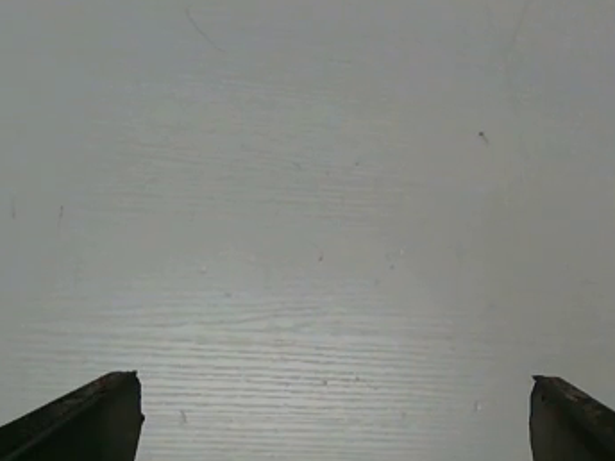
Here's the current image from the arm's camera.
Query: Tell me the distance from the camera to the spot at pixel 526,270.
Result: 433 mm
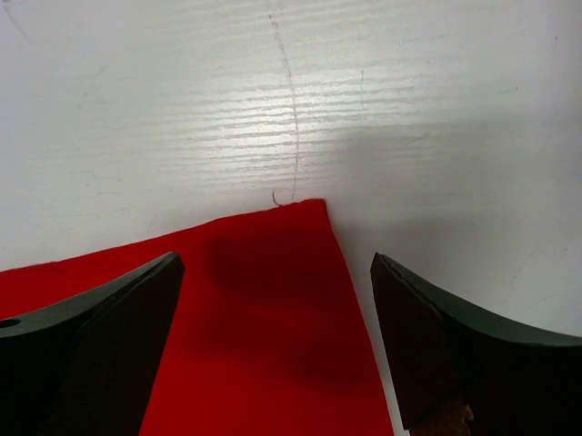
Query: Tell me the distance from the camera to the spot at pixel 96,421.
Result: 86 mm
